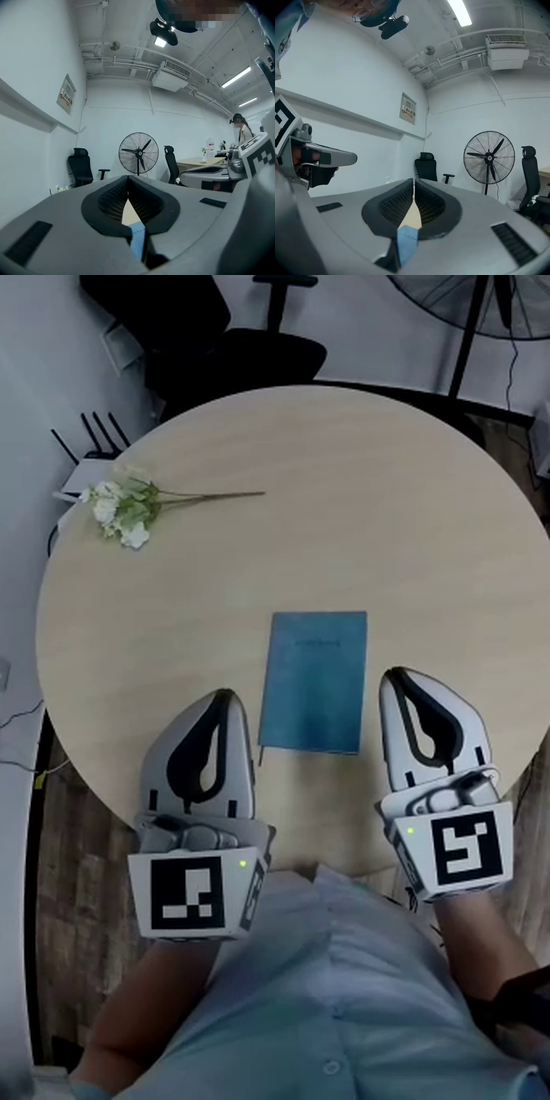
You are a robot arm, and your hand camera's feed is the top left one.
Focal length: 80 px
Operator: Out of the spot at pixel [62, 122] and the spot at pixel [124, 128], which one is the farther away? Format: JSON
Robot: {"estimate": "spot at pixel [124, 128]"}
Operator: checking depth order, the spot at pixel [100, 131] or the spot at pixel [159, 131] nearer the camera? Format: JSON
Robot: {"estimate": "spot at pixel [100, 131]"}
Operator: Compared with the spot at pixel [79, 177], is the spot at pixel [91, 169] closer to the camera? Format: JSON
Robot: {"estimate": false}
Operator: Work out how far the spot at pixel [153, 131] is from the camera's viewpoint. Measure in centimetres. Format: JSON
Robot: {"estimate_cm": 212}
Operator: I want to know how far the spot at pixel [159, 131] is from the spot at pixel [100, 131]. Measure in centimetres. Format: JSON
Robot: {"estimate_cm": 150}
